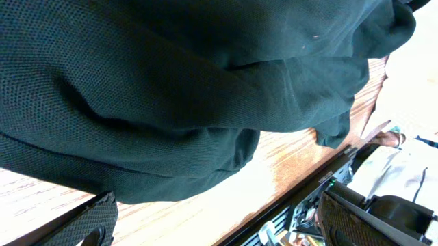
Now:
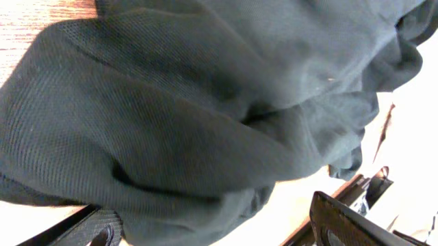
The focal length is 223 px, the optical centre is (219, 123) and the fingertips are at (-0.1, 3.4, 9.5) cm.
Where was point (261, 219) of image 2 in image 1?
[244, 176]
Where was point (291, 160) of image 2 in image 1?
[265, 104]
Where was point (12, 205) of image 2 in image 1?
out of view
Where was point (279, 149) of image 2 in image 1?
[252, 94]
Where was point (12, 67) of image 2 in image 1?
out of view
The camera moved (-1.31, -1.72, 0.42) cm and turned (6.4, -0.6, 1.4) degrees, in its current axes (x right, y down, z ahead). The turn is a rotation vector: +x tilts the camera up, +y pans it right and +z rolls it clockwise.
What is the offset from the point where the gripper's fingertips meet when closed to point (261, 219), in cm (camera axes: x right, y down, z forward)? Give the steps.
In image 1: (244, 176)
Lens distortion: small, but the parallax is too slight for a reliable depth
Depth by eye ≈ 25.7 cm
Right of the camera = (x − centre x) × depth / focal length = (261 − 219) × 25.7 / 223 = 4.8 cm
Down from the camera = (y − centre y) × depth / focal length = (219 − 123) × 25.7 / 223 = 11.1 cm
From the fingertips = (right, down, depth) − fingertips = (4.8, 11.1, 25.7) − (-0.1, 3.4, 9.5) = (4.9, 7.7, 16.2) cm
Between the fingers? no
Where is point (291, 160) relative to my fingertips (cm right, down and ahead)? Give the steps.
In image 1: (265, 104)
Lens distortion: small
Without the rotation = (265, 104) rotated by (-6.4, 0.6, -1.4) degrees = (267, 128)
Parallax in y = 128 − 160 = -32 px
Pixels from centre = 128 − 123 = 5 px
Depth = (focal length × move down − pixels from centre × move ahead) / parallax = (223 × (-1.72) − 5 × 0.42) / (-32) = (-383.56 − 2.1) / (-32) = -385.66 / (-32) = 12.1 cm
Right of the camera = (x − centre x) × depth / focal length = (291 − 219) × 12.1 / 223 = 3.9 cm
Down from the camera = (y − centre y) × depth / focal length = (160 − 123) × 12.1 / 223 = 2.0 cm
From the fingertips = (right, down, depth) − fingertips = (3.9, 2.0, 12.1) − (-0.1, 3.4, 9.5) = (4.0, -1.4, 2.6) cm
Between the fingers? no
